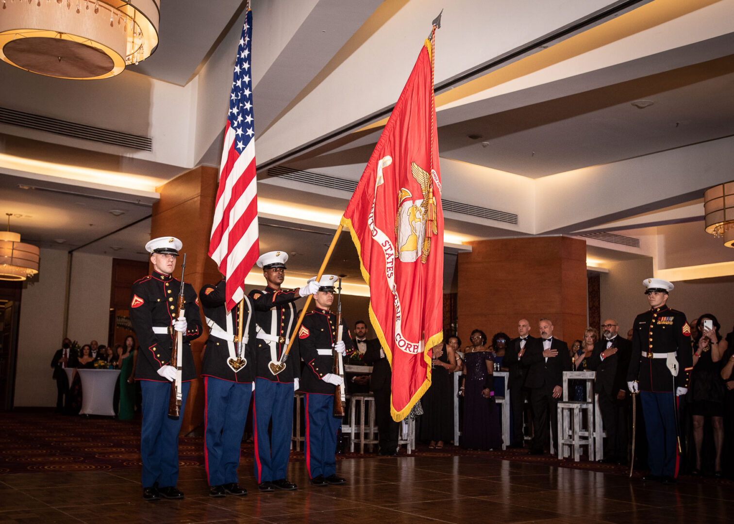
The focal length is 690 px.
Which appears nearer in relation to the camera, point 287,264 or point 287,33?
point 287,33

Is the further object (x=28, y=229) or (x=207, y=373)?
(x=28, y=229)

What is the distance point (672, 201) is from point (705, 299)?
4.75 m

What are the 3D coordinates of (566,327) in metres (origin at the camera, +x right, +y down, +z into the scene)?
(3.59, 1.18, 12.38)

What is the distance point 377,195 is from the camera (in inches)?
156

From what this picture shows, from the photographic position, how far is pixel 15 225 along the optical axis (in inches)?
504

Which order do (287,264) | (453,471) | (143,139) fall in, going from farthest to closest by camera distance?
(287,264)
(143,139)
(453,471)

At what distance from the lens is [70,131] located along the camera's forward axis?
330 inches

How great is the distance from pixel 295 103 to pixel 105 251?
8.87 meters

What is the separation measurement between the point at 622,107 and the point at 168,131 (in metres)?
5.87

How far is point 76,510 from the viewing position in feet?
13.0

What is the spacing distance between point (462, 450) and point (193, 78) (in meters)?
5.99

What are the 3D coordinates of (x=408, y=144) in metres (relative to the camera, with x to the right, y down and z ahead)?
(0.24, -0.68, 3.96)

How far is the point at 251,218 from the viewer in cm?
487

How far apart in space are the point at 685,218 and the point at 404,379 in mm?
9606

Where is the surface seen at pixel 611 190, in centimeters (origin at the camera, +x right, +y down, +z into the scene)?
(394, -115, 1106)

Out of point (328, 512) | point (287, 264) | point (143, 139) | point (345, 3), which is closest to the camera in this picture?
point (328, 512)

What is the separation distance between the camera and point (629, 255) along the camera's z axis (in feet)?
48.6

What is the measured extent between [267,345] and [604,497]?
2717 mm

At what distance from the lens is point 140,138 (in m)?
8.91

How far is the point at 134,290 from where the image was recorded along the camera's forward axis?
441 cm

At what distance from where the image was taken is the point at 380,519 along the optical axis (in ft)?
13.2
